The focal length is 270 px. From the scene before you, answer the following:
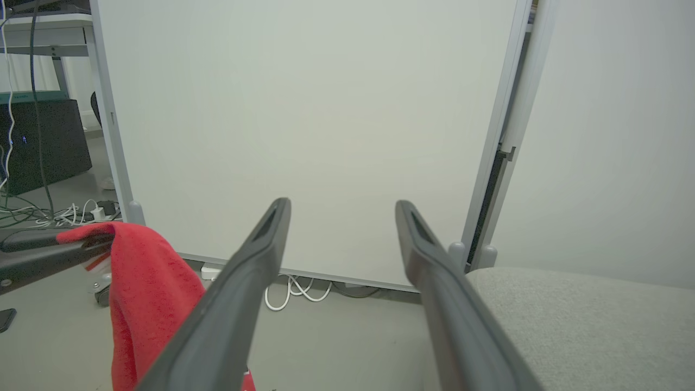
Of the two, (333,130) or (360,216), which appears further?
(360,216)

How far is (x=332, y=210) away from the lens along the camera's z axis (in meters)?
0.72

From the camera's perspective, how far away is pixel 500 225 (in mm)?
670

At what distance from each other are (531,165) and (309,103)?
0.54 m

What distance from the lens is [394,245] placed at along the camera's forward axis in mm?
733

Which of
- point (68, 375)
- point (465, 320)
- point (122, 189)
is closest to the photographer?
point (465, 320)

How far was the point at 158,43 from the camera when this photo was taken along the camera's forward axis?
626 millimetres

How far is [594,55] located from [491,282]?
50.9 centimetres

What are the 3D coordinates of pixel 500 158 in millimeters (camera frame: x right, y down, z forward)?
(368, -84, 619)

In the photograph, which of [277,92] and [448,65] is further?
[277,92]

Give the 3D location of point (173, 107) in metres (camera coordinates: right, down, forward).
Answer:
(-0.444, -0.227, 0.680)

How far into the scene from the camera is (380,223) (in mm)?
715

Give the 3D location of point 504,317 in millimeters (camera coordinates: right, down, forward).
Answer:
(204, 158, 333)

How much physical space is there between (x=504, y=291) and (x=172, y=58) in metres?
0.84

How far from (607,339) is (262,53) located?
0.76 metres

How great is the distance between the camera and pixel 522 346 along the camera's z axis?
289 millimetres

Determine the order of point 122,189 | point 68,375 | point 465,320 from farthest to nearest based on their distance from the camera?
point 122,189 → point 68,375 → point 465,320

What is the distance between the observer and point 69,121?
1611 mm

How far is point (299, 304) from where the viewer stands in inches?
31.07

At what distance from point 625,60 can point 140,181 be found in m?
1.23

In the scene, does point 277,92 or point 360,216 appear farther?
point 360,216

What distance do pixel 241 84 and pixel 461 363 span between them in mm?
707

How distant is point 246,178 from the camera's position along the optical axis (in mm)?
725
